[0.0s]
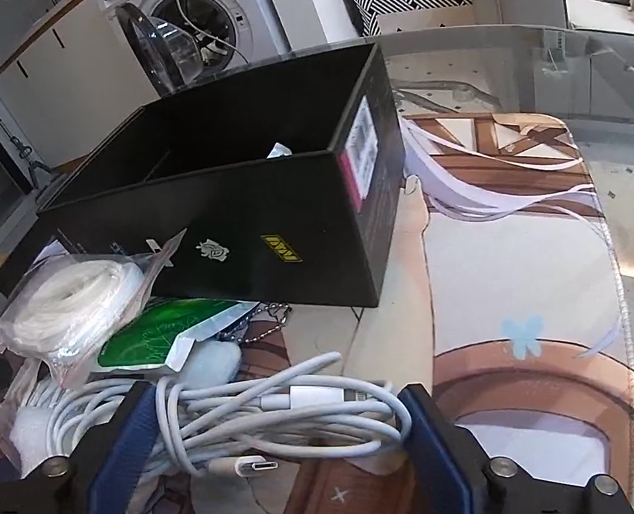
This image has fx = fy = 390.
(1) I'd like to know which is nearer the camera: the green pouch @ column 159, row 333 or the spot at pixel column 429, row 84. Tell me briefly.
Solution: The green pouch @ column 159, row 333 is nearer.
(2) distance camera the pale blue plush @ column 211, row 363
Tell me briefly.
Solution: About 5.5 inches.
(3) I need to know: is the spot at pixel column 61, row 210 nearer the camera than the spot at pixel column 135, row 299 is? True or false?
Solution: false
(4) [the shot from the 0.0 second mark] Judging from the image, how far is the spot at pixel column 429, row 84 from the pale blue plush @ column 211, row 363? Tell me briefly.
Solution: It's about 15.8 inches.
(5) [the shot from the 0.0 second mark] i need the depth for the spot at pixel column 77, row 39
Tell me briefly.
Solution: About 50.7 inches from the camera.
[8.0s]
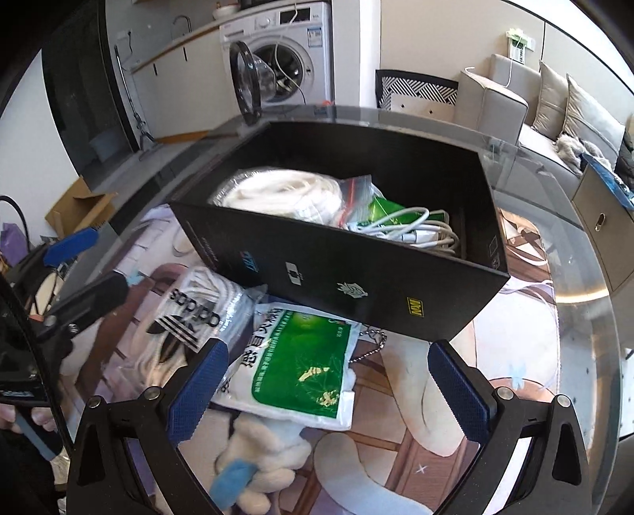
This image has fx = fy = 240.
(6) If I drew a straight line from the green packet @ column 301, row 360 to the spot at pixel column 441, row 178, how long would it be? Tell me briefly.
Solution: 6.3 inches
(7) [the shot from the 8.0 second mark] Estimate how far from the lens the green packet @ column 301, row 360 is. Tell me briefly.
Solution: Somewhere near 4.3 inches.
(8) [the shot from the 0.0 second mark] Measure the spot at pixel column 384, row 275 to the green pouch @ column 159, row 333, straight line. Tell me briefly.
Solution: I'd say 3.7 inches.
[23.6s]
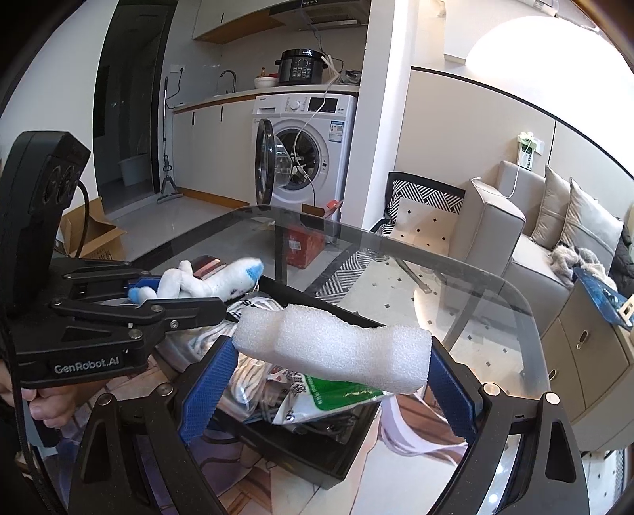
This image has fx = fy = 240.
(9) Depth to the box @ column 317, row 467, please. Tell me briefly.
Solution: 3.6 inches.
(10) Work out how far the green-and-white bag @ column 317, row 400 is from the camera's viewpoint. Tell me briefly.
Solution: It's 4.8 inches away.
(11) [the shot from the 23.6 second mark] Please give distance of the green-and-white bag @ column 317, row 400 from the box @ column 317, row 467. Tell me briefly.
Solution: Close to 1.6 inches.
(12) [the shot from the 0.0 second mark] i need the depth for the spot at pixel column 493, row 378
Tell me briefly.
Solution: Around 4.8 inches.
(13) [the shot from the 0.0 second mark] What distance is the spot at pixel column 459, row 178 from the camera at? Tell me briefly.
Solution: Looks like 7.9 inches.
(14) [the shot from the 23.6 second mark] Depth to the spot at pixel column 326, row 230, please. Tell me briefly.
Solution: Close to 20.4 inches.
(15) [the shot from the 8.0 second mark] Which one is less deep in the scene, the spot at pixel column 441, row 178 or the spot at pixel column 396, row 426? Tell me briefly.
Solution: The spot at pixel column 396, row 426 is in front.
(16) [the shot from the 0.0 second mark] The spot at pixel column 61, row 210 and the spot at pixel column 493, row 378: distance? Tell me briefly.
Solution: They're about 8.2 inches apart.
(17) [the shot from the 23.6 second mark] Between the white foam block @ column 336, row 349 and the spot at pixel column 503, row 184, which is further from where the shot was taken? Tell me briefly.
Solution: The spot at pixel column 503, row 184 is further away.
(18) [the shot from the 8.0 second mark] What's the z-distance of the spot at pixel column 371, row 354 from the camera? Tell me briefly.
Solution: Maybe 5.3 inches.
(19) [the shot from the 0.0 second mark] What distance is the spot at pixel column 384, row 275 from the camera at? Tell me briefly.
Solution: 6.5 inches.
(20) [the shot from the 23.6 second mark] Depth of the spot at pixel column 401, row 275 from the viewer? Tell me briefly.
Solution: The depth is 16.6 inches.
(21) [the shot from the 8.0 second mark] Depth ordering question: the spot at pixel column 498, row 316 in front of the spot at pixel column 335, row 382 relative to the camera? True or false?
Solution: false
